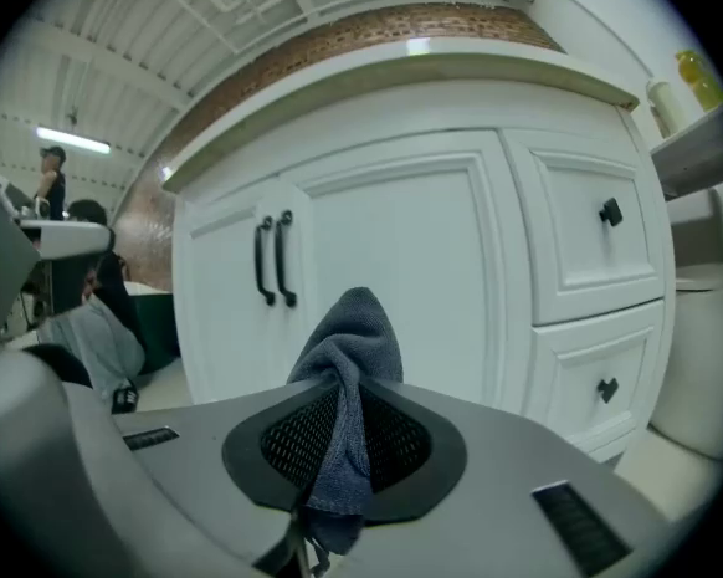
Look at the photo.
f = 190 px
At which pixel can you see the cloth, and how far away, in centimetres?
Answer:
column 354, row 330, 12.1 centimeters
